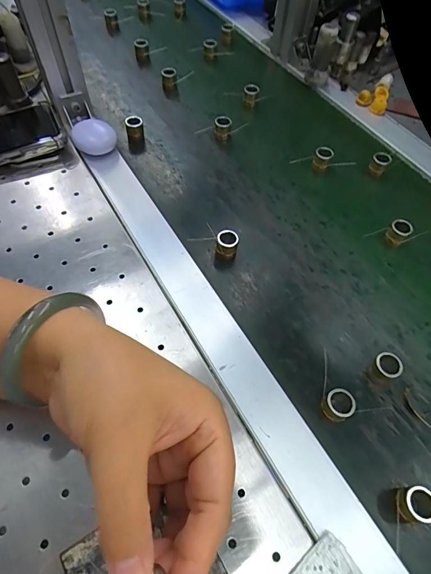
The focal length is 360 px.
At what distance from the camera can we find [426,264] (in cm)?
34.9

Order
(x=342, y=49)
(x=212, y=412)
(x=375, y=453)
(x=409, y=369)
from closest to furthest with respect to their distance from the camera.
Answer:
(x=212, y=412) < (x=375, y=453) < (x=409, y=369) < (x=342, y=49)

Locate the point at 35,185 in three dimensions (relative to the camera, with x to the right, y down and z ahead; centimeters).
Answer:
(-18.2, -10.2, 36.1)

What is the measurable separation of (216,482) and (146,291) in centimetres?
18.1

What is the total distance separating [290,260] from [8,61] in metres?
0.339

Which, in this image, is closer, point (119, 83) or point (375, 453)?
point (375, 453)

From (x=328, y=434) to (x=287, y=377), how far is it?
0.049 meters

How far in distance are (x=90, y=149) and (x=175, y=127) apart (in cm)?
11.1

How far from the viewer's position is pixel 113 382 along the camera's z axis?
0.536 ft

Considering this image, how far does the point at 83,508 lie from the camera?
22.7 centimetres

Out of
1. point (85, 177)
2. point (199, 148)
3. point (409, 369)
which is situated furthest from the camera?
point (199, 148)

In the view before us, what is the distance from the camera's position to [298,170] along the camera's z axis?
16.39 inches

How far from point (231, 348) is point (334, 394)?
3.27 inches

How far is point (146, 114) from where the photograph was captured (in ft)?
1.426

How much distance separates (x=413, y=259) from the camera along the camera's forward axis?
35.2 centimetres

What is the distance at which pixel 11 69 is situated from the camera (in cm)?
36.0

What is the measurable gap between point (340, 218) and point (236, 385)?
8.56 inches

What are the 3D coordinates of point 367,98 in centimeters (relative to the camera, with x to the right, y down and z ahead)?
(19.9, -24.8, 47.0)

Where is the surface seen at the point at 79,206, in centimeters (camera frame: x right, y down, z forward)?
(-13.3, -7.9, 35.3)

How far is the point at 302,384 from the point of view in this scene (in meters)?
0.282

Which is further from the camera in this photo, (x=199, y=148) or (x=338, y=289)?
(x=199, y=148)

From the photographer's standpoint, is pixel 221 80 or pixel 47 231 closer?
pixel 47 231

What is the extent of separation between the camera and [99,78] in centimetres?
44.3
